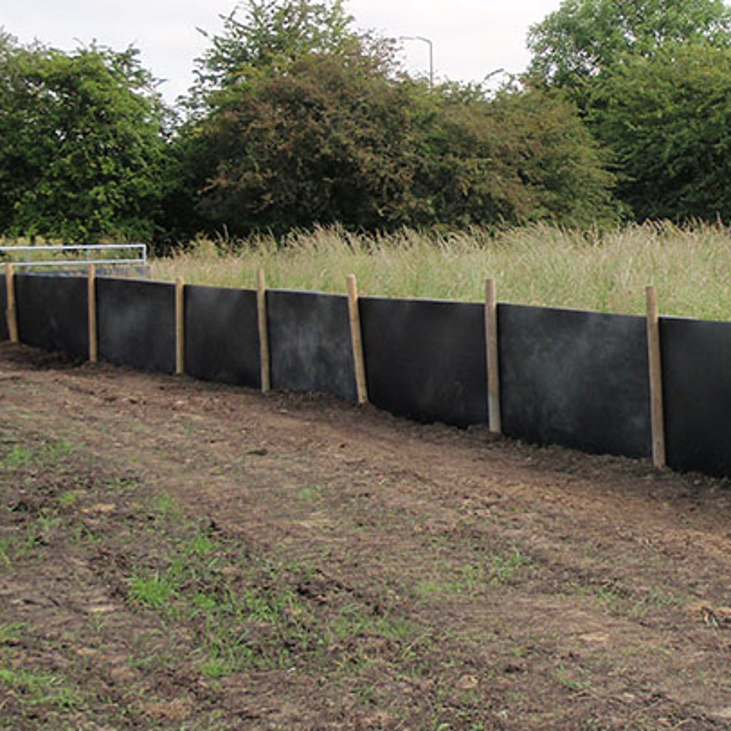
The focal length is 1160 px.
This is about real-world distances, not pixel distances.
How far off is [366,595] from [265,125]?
16018mm

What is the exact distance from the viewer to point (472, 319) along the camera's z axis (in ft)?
29.2

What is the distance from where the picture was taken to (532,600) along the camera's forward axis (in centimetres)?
503

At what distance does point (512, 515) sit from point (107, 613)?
7.73 ft

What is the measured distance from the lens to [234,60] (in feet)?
92.5

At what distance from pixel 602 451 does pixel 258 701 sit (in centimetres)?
434

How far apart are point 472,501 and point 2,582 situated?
2.62m

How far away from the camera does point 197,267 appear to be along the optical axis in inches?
617

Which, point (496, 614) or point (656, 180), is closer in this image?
point (496, 614)

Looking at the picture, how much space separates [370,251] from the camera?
15253 mm

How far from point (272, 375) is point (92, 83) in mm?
16133

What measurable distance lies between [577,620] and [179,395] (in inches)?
275

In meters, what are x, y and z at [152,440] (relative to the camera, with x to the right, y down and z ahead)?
(-1.59, 0.55, 8.80)

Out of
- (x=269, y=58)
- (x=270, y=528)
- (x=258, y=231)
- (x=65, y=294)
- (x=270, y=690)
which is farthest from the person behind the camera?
(x=269, y=58)

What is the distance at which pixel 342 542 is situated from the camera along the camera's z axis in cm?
595

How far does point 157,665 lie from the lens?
4425mm

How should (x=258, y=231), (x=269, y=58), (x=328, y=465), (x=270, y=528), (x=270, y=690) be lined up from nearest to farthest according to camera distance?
1. (x=270, y=690)
2. (x=270, y=528)
3. (x=328, y=465)
4. (x=258, y=231)
5. (x=269, y=58)

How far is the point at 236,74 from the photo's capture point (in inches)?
1021

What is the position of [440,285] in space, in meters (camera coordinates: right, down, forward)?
(0.71, -0.76, 10.94)

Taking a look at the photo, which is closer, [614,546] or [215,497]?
[614,546]

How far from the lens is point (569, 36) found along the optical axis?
47.5 meters

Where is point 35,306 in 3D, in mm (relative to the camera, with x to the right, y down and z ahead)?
(-4228, -759, 15124)
